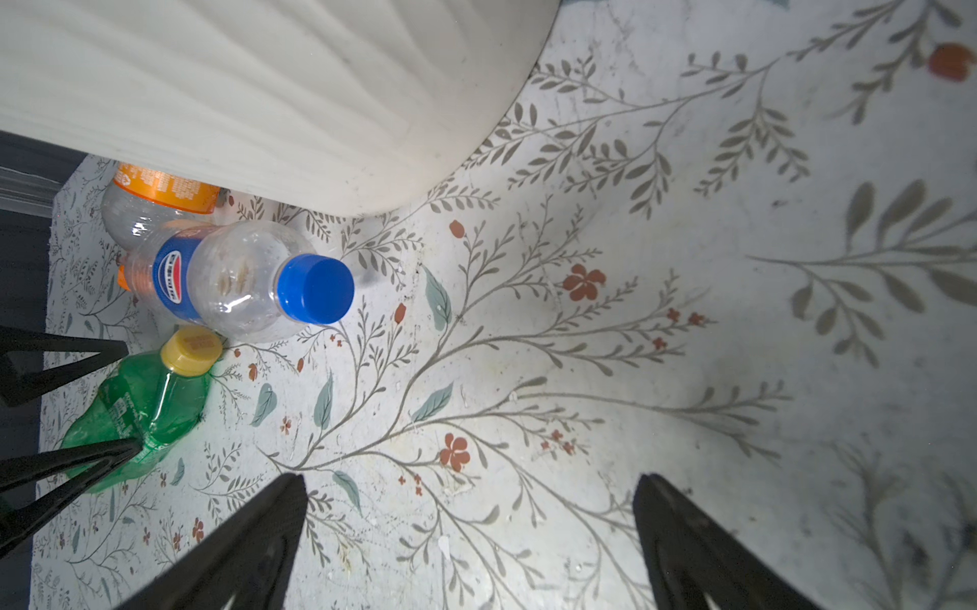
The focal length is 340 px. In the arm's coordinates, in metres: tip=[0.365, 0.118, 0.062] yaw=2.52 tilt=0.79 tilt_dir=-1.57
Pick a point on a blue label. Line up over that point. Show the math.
Blue label: at (171, 263)
Spot straight below the gripper: (530, 448)
Gap right in the image ≈ -0.170 m
Gap up in the image ≈ 0.079 m
Image right, in the arm's axes = (cos(yaw), sin(yaw)) = (cos(2.52), sin(2.52)) = (-0.813, 0.582)
Image up, in the arm's axes = (-sin(yaw), cos(yaw)) = (-0.582, -0.813)
Move = gap right · image right + gap up · image up = -0.170 · (-0.813, 0.582) + 0.079 · (-0.582, -0.813) = (0.092, -0.163) m
Target = tip + move = (0.365, 0.118) + (0.092, -0.163) = (0.457, -0.045) m
Distance to move = √(0.092² + (-0.163)²) = 0.187 m
Lined up already (within 0.02 m)? 0.187 ≥ 0.02, so no
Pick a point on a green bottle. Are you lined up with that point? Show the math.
Green bottle: at (150, 399)
Spot straight below the gripper: (530, 448)
Gap right in the image ≈ -0.265 m
Gap up in the image ≈ 0.006 m
Image right, in the arm's axes = (cos(yaw), sin(yaw)) = (cos(2.52), sin(2.52)) = (-0.813, 0.582)
Image up, in the arm's axes = (-sin(yaw), cos(yaw)) = (-0.582, -0.813)
Move = gap right · image right + gap up · image up = -0.265 · (-0.813, 0.582) + 0.006 · (-0.582, -0.813) = (0.212, -0.159) m
Target = tip + move = (0.365, 0.118) + (0.212, -0.159) = (0.577, -0.041) m
Distance to move = √(0.212² + (-0.159)²) = 0.265 m
Lined up (within 0.02 m)? 0.265 ≥ 0.02, so no
